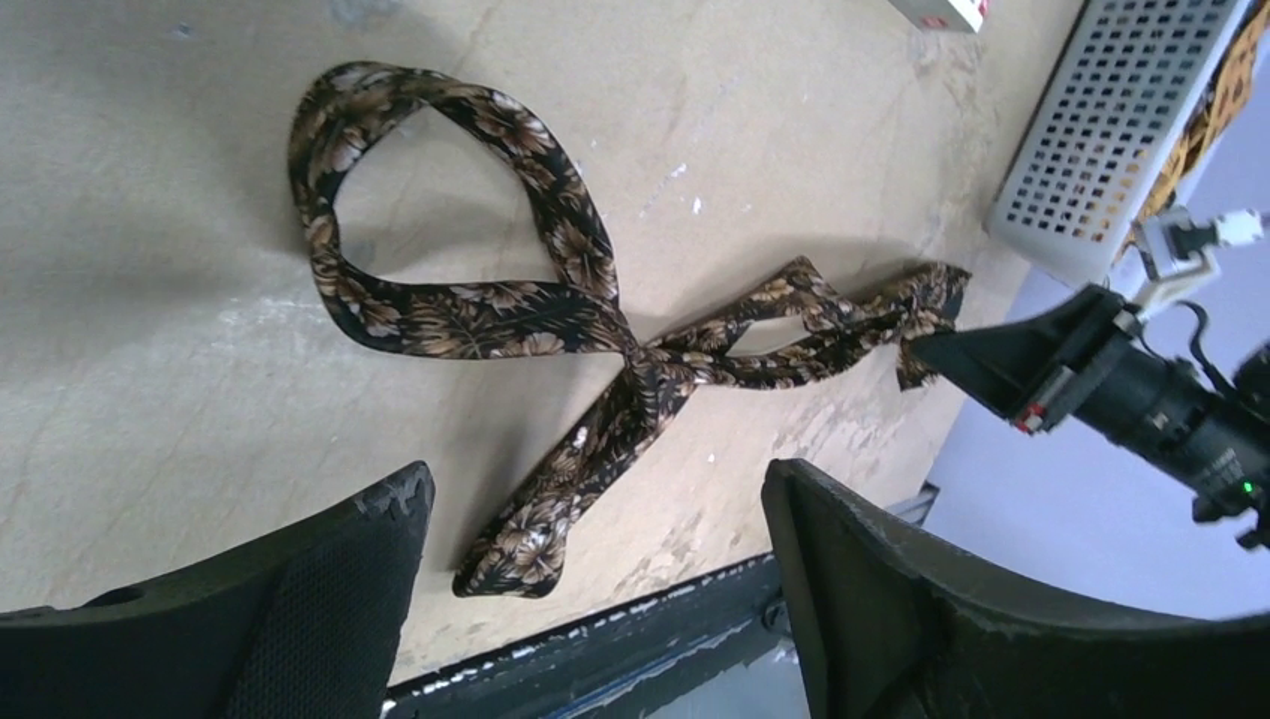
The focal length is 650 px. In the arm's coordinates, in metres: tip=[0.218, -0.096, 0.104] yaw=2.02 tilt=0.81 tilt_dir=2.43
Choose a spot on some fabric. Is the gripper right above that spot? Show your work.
Fabric: pixel (478, 321)
Going straight down, the gripper lands at: (449, 358)
Gap right in the picture: about 0.010 m
Gap up in the picture: about 0.010 m
Picture right, in the arm's axes = (cos(yaw), sin(yaw)) = (cos(2.02), sin(2.02)) = (-0.434, 0.901)
Picture up, in the arm's axes = (-sin(yaw), cos(yaw)) = (-0.901, -0.434)
Move = gap right * picture right + gap up * picture up = 0.010 * (-0.434, 0.901) + 0.010 * (-0.901, -0.434) = (-0.013, 0.005) m
Target = tip + move = (0.218, -0.096) + (-0.013, 0.005) = (0.205, -0.091) m
Length of the move = sqrt((-0.013)^2 + 0.005^2) = 0.014 m
Lined up (within 0.02 m)? 0.014 < 0.02, so yes
